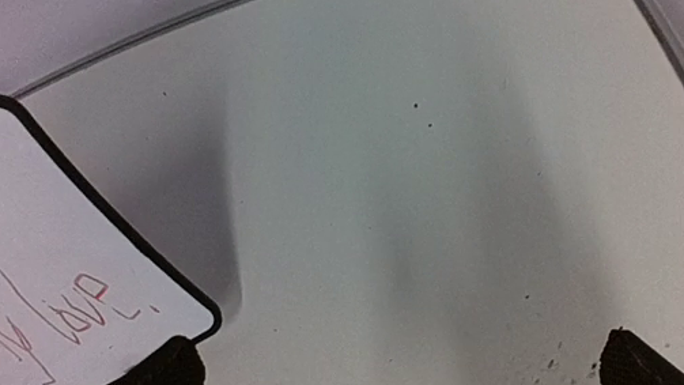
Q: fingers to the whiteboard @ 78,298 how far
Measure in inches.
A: 10.0
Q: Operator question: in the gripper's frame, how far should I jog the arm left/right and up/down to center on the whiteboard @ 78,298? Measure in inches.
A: left: 8.1, down: 4.4
